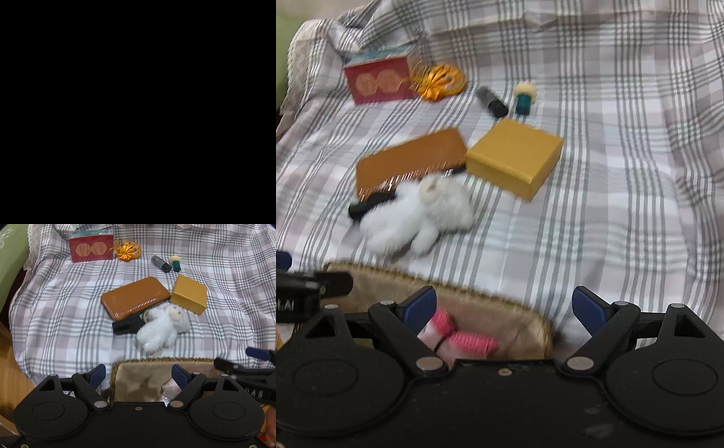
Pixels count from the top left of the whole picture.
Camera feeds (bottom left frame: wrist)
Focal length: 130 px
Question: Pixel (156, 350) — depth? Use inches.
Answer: I'd say 9.4 in.

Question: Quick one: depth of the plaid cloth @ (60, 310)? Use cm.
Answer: Around 25.0 cm.

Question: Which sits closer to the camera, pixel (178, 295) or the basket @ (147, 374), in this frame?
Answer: The basket @ (147, 374), by the look of it.

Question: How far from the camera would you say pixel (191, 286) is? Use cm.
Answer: About 28.2 cm.

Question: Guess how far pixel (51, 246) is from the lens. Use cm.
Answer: Around 25.2 cm.

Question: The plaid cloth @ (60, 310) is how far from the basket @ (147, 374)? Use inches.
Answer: About 9.2 in.

